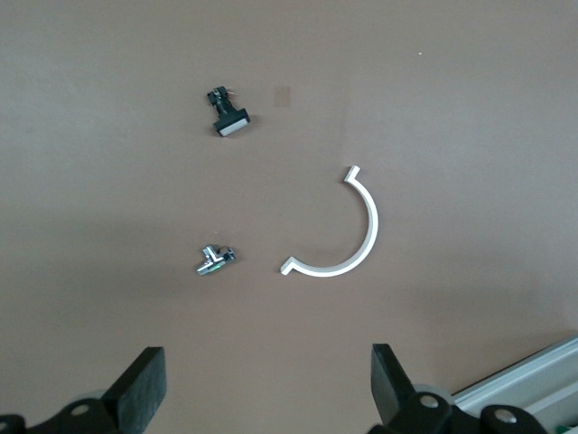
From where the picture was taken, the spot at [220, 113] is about 490 mm away.
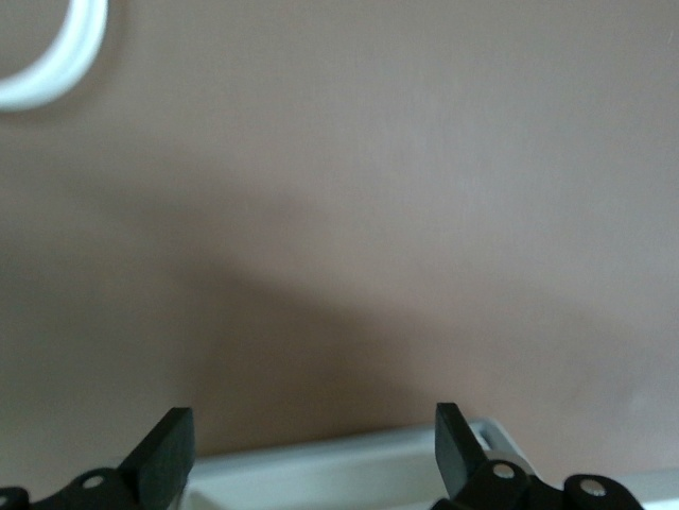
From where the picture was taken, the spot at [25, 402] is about 327 mm away.
